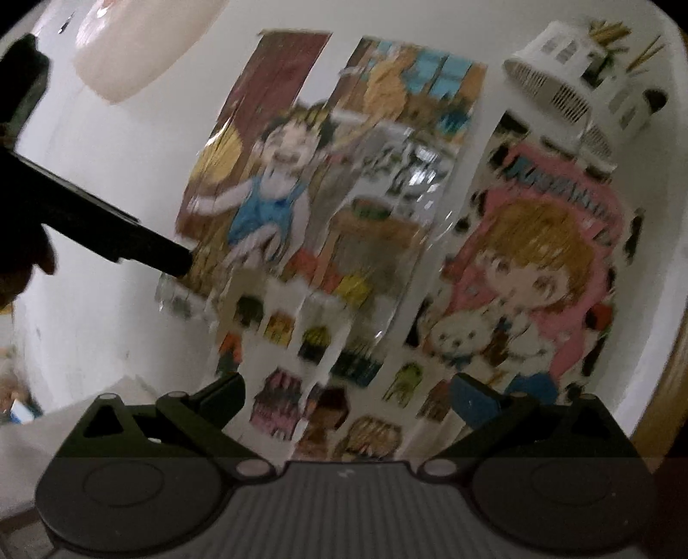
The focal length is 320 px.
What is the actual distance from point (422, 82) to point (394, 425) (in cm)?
46.8

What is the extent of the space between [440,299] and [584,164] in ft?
0.919

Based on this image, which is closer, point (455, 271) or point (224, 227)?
point (455, 271)

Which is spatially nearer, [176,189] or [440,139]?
[440,139]

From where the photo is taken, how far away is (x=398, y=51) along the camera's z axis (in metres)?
0.354

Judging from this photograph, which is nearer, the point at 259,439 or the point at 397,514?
the point at 397,514

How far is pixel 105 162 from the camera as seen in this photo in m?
0.519

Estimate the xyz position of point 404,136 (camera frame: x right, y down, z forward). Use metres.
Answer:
(0.075, -0.210, 0.366)

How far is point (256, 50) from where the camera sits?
0.408 metres

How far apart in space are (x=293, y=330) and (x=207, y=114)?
0.394 metres

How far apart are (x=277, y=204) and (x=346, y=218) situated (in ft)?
0.326

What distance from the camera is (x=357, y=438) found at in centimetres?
40.7

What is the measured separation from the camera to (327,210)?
15.72 inches

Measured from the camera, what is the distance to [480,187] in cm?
34.9

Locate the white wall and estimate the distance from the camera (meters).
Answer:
(107,301), 0.529 meters

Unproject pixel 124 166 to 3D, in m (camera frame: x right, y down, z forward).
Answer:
(-0.459, -0.276, 0.498)

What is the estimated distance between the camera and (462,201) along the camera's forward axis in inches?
14.04

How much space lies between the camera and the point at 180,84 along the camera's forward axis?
453 millimetres
